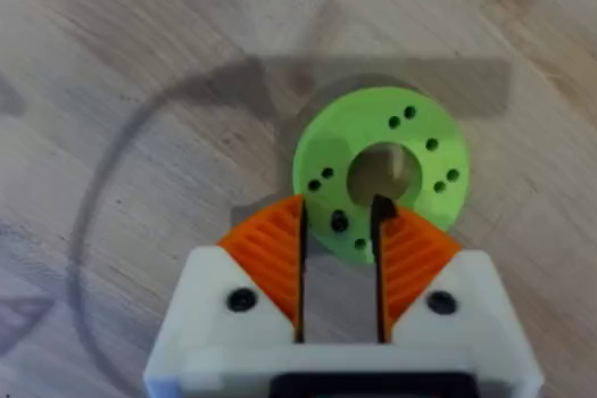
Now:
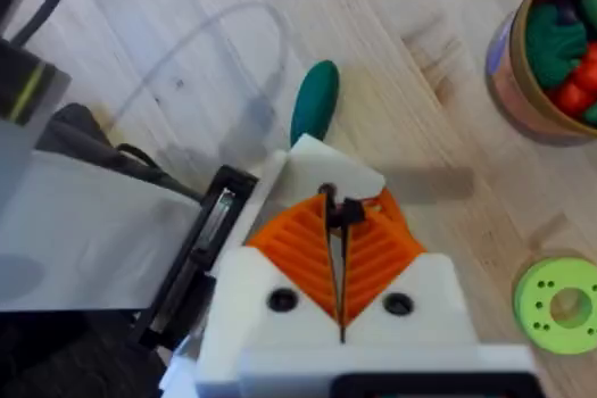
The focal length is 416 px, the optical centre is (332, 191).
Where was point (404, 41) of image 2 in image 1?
out of view
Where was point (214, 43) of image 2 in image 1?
out of view
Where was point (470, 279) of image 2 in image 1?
[210, 182]
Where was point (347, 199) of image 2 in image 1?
moved
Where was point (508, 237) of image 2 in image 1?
[248, 80]
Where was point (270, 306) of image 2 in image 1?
on the gripper
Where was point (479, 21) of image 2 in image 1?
out of view
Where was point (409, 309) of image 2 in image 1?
on the gripper
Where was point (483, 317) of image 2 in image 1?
hidden
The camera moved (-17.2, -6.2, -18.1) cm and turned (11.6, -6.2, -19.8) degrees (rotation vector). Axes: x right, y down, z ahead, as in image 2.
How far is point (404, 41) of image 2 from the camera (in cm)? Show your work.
Match in image 1: out of view, so can't triangulate
Depth by eye ≈ 38.9 cm
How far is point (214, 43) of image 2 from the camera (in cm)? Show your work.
Match in image 1: out of view, so can't triangulate
Depth by eye ≈ 39.3 cm
